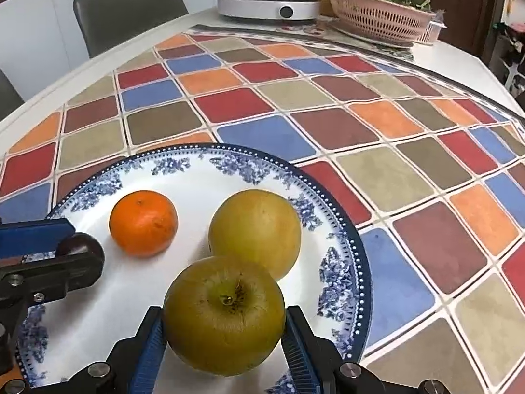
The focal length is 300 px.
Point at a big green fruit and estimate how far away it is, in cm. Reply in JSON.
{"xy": [223, 309], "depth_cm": 10.0}
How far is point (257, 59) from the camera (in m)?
0.374
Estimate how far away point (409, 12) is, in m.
0.346
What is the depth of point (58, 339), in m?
0.141
